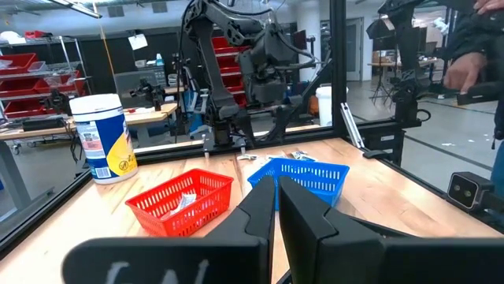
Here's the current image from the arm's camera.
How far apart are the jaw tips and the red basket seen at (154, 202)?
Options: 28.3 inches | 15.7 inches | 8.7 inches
15.7 inches

